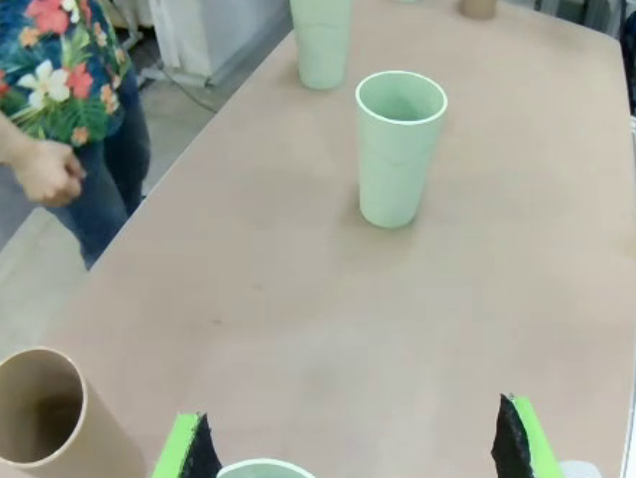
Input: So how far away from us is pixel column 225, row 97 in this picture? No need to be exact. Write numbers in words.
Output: Two thousand two hundred nineteen millimetres.
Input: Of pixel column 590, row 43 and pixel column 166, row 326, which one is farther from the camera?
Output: Pixel column 590, row 43.
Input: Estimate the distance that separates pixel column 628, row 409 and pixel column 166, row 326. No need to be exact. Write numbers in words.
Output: Four hundred eighty-two millimetres.
